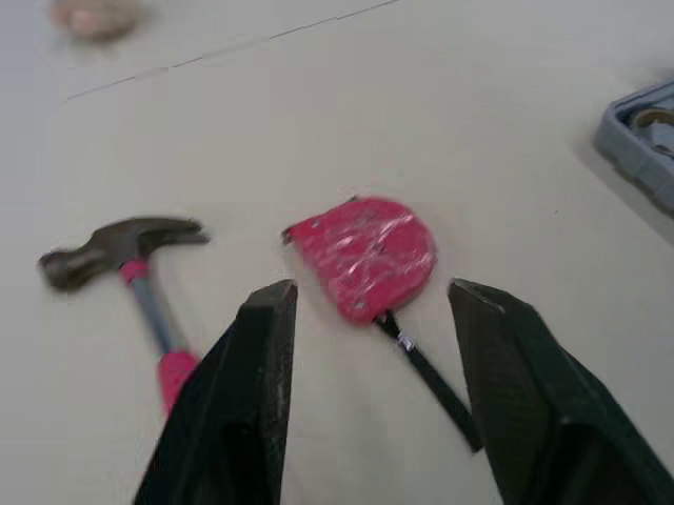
**Question:** Say whether the red tape measure located at column 363, row 256 is located less than 10 cm from the camera that shot this. Answer in JSON.
**Answer:** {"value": false}

**Question:** What is the distance between the camera and the point at column 353, row 352? Measure in centimeters. Answer in JSON.
**Answer:** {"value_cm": 18.5}

**Question:** I'm trying to figure out how much farther back the point at column 347, row 246 is than the point at column 538, row 352. Any idea? Measure in centimeters. Answer in JSON.
**Answer:** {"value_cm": 12.6}

